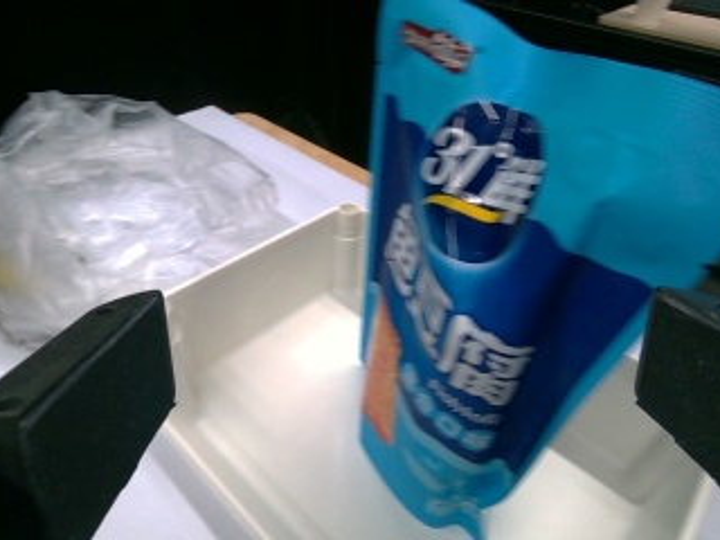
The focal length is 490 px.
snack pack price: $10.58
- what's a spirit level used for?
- it's used to check whether a surface is perfectly horizontal or vertical.
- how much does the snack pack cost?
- the snack pack costs $10.58.
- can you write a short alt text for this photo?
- a gripper's dark jaws on either side of a shiny packet, with crumpled clear plastic in the background.
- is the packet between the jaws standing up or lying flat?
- it's standing upright, tilted a bit.
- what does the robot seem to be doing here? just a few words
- picking or placing a packet
- From this vantage point, how far off is the point at <574, 109> (inches)?
- 5.8 inches
